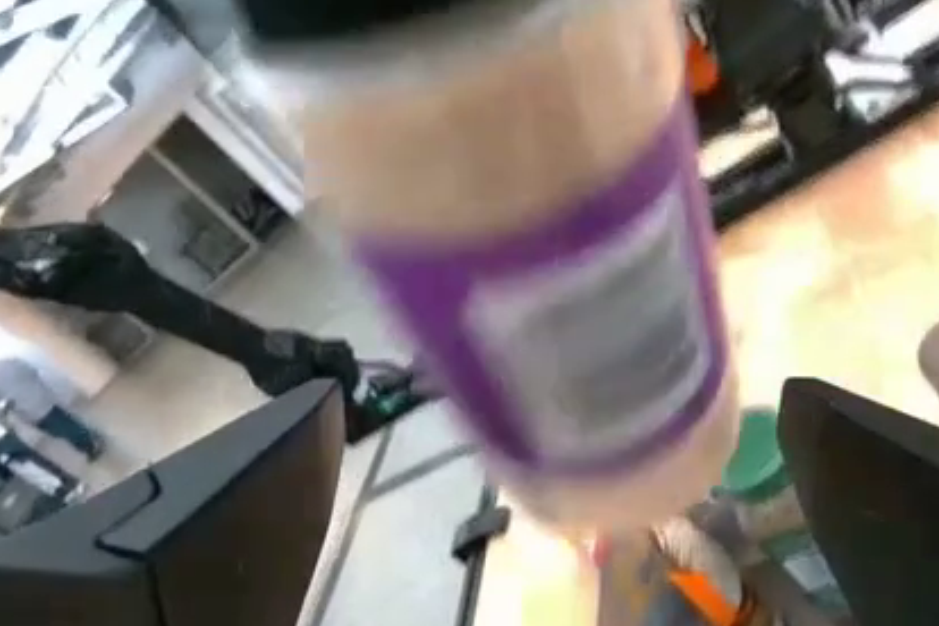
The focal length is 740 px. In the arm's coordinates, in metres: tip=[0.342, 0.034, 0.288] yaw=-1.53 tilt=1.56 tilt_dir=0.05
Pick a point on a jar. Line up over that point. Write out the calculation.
Jar: pixel (509, 209)
Spot straight below the gripper: below the picture
Error right in the picture ≈ 0.018 m
Error up in the picture ≈ -0.028 m (measured in the arm's xy plane; from this camera angle, the point appears above the landing spot)
Picture right, in the arm's axes = (cos(yaw), sin(yaw)) = (cos(-1.53), sin(-1.53)) = (0.041, -0.999)
Picture up, in the arm's axes = (-sin(yaw), cos(yaw)) = (0.999, 0.041)
Move = error right · picture right + error up · picture up = 0.018 · (0.041, -0.999) + (-0.028) · (0.999, 0.041) = (-0.027, -0.019) m
New position = tip + move = (0.342, 0.034) + (-0.027, -0.019) = (0.315, 0.015) m
Distance to move = √((-0.027)² + (-0.019)²) = 0.033 m
Already lined up (within 0.02 m)? 0.033 ≥ 0.02, so no
